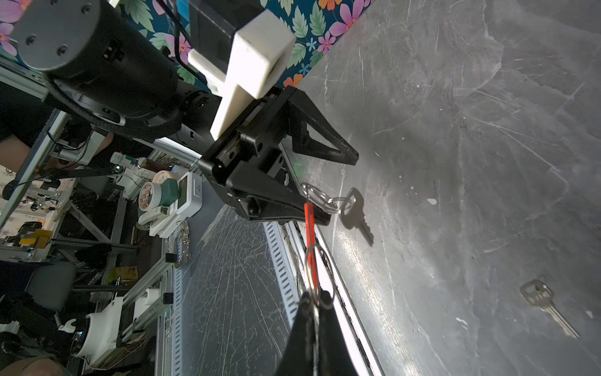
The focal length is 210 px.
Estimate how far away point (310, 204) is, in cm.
13.8
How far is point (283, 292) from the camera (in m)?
0.412
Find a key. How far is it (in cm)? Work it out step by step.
Position in the image: (351, 216)
Endpoints: (341, 222), (364, 216)
Apparent size = √((364 − 341)² + (222 − 216)²) = 24 px
True size ≈ 4.3 cm
Distance from the camera = focal length × true size ÷ apparent size = 210 × 4.3 ÷ 24 = 37.6 cm
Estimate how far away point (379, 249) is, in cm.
34.4
